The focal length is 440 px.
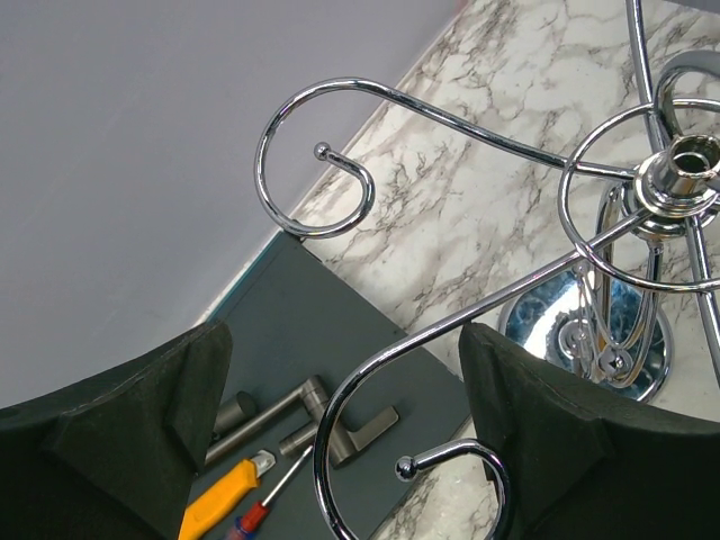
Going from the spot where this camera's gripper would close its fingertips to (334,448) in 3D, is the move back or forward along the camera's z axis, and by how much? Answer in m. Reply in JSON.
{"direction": "forward", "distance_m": 0.237}

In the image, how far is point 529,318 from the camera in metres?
0.419

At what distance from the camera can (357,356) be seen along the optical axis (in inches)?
17.06

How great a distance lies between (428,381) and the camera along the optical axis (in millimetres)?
403

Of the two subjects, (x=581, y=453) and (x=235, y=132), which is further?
(x=235, y=132)

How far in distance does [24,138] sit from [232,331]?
0.847 ft

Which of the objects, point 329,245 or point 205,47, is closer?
point 205,47

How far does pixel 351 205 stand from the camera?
0.544 metres

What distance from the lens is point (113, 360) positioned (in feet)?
1.686

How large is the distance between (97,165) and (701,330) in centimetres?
54.5

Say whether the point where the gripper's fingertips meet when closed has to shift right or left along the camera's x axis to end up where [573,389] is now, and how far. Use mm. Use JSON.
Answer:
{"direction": "right", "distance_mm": 48}

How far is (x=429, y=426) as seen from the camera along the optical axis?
1.281 ft

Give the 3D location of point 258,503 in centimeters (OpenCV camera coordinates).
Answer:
(-9.8, 21.1, 40.5)

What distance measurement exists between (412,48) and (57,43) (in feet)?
1.315

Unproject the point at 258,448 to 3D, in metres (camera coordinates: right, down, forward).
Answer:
(-0.105, 0.172, 0.437)

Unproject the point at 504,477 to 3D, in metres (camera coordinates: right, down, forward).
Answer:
(0.034, 0.049, 0.106)

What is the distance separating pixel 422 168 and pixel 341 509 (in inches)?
14.70

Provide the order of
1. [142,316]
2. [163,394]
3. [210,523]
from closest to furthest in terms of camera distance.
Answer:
[163,394]
[210,523]
[142,316]

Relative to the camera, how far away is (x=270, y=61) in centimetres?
43.9

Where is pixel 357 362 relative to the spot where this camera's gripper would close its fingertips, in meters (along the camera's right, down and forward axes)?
(0.000, 0.066, 0.282)

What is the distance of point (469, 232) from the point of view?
480 millimetres

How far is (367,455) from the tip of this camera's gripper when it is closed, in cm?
29.0

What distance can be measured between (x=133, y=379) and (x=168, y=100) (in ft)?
1.214

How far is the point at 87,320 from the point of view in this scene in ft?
1.511

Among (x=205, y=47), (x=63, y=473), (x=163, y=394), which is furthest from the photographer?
(x=205, y=47)

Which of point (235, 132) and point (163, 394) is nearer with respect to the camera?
point (163, 394)

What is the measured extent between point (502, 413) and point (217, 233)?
18.30 inches
